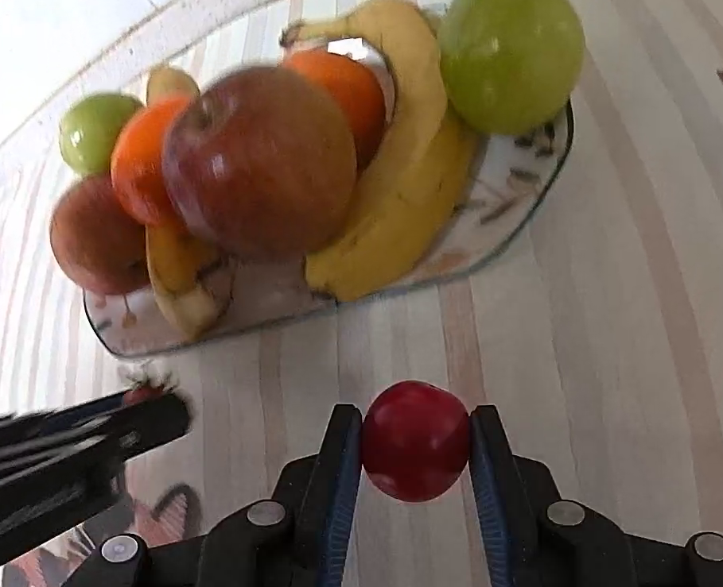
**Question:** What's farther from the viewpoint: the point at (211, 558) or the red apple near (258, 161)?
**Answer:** red apple near (258, 161)

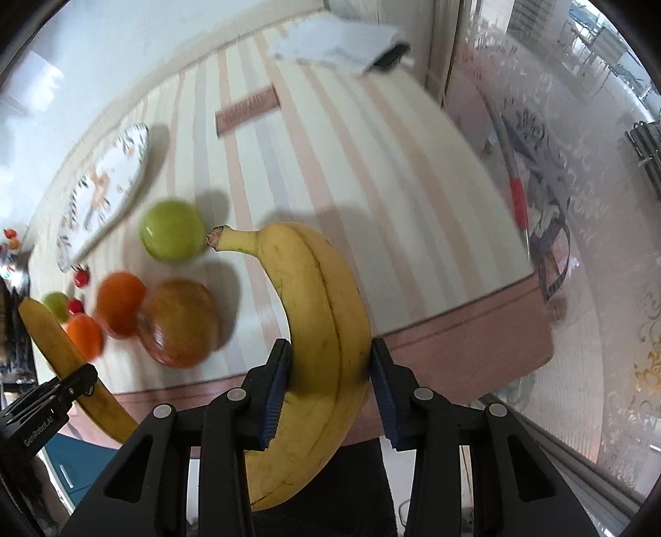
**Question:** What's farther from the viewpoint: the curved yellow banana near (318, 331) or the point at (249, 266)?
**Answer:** point at (249, 266)

